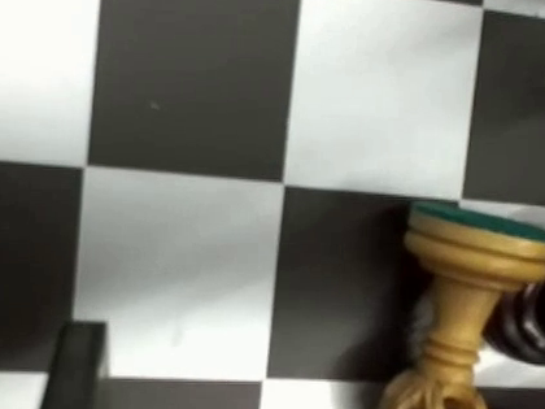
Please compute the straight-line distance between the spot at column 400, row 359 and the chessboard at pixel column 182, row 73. 7.5 centimetres
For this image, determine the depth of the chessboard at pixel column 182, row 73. 18.0 centimetres
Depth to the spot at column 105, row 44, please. 17.5 centimetres
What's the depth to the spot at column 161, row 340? 18.3 centimetres
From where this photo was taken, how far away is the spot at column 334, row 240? 19.4 centimetres
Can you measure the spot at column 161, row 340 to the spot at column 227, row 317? 1.4 centimetres
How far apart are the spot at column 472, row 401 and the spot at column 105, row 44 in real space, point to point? 9.8 centimetres
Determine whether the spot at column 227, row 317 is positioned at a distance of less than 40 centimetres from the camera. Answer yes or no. Yes
